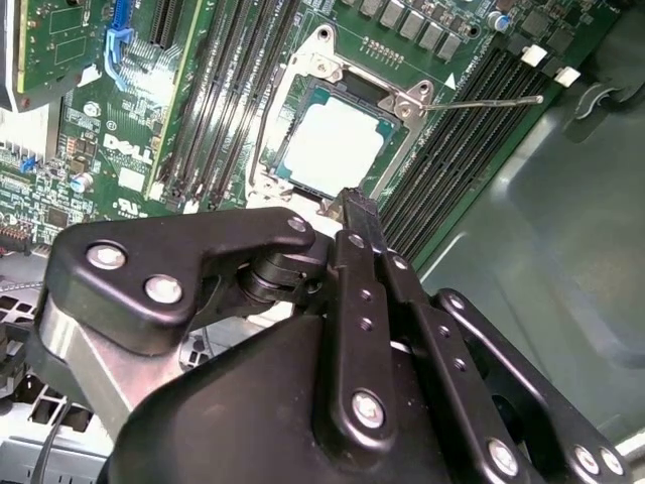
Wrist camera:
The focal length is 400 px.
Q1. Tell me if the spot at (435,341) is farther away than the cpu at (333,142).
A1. Nope.

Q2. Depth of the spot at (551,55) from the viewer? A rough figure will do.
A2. 17 centimeters.

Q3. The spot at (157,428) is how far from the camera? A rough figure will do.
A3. 5 centimeters.

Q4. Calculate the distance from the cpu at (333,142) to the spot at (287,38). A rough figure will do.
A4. 5 centimeters.

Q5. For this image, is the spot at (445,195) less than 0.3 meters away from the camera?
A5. Yep.

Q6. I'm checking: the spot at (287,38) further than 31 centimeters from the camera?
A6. Nope.

